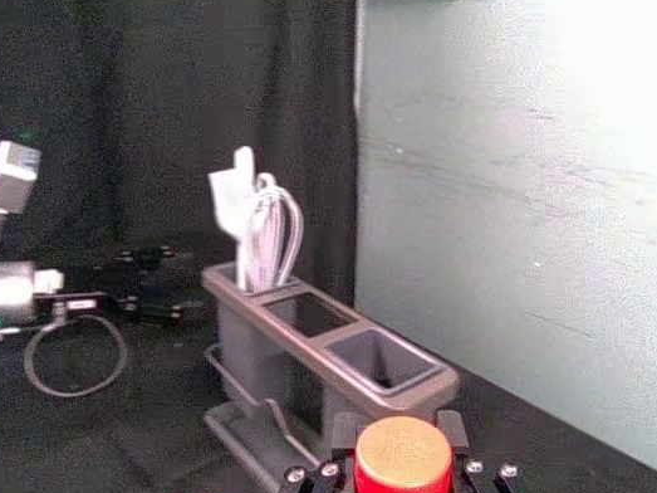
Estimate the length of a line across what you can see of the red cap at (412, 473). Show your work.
Real size ≈ 2.5 cm
Opposite edges: (354, 473), (450, 473)
Size in the image = 450 − 354 = 96 px
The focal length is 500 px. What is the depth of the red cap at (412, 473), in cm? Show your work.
Depth = focal length × real size / size in the image = 500 × 2.5 / 96 = 13.0 cm
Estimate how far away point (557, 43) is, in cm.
72.2
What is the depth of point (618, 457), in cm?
46.3
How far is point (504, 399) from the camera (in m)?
0.537
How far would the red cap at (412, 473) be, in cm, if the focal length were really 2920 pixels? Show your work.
Depth = focal length × real size / size in the image = 2920 × 2.5 / 96 = 76.0 cm
